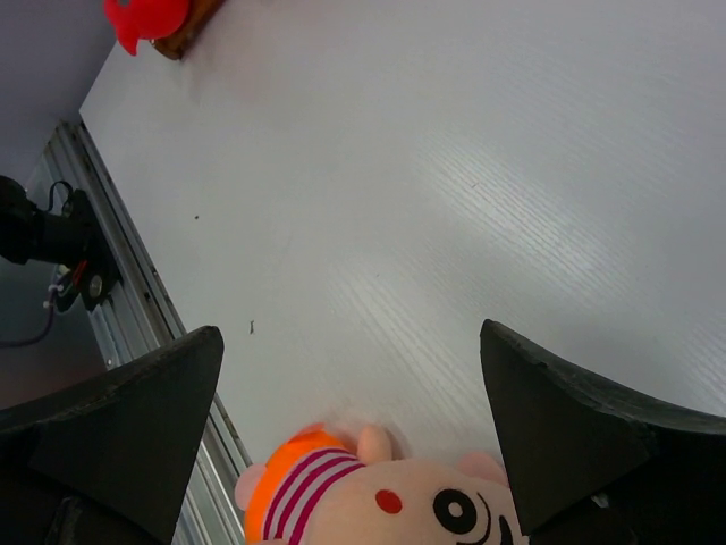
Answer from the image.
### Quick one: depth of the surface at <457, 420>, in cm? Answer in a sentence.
The surface at <457, 420> lies at roughly 28.4 centimetres from the camera.

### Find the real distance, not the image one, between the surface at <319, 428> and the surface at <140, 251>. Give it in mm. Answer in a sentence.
The direct distance between the surface at <319, 428> and the surface at <140, 251> works out to 347 millimetres.

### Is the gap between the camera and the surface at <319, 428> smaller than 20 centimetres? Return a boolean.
false

